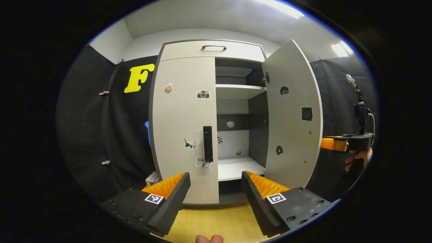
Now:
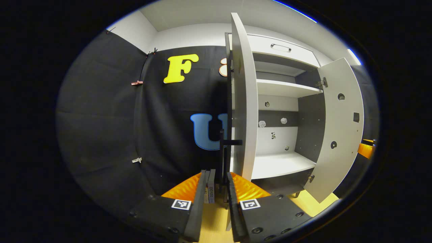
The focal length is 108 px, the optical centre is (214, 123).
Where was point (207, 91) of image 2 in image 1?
hidden
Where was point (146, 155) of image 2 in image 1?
[113, 158]
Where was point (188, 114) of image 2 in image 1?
[142, 121]
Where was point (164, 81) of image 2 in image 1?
[125, 91]
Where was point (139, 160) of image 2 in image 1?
[108, 162]
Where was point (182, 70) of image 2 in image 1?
[139, 80]
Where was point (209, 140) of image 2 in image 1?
hidden
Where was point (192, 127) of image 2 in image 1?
[147, 133]
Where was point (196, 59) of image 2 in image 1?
[152, 69]
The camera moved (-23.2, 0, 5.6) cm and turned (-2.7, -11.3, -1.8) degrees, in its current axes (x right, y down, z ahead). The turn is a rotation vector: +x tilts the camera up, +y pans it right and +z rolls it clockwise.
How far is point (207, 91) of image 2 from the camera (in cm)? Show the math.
In image 1: hidden, so can't triangulate
Depth by eye ≈ 75.9 cm
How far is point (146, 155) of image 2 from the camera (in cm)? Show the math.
In image 1: (113, 158)
Lens distortion: too large to triangulate
Depth by eye ≈ 74.0 cm
